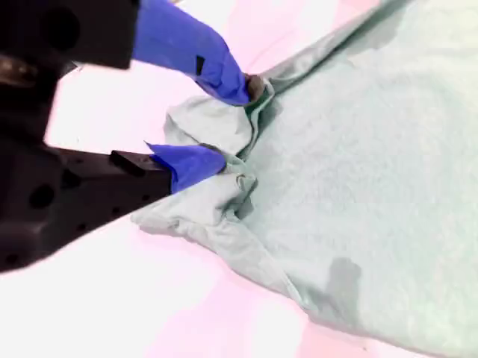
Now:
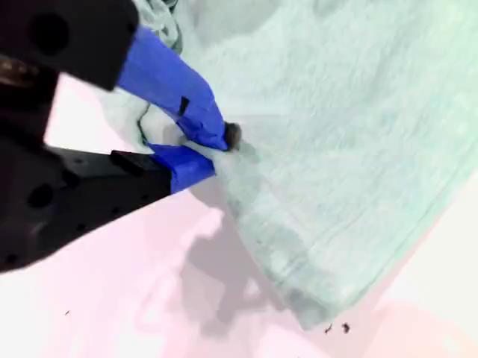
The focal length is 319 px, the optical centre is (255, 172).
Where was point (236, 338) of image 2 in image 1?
out of view
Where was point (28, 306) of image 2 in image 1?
out of view
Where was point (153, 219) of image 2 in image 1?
[272, 315]
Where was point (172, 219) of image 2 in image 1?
[295, 310]
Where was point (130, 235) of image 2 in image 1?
[250, 339]
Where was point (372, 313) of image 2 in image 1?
out of view
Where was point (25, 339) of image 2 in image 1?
out of view
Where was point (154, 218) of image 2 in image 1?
[273, 314]
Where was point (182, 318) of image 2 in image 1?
out of view
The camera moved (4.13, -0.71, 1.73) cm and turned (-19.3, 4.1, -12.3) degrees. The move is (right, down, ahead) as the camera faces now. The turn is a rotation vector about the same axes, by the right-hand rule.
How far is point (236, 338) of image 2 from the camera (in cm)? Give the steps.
In image 1: out of view, so can't triangulate
Depth by eye ≈ 14.1 cm
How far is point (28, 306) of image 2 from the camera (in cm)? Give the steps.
In image 1: out of view, so can't triangulate
Depth by eye ≈ 23.9 cm
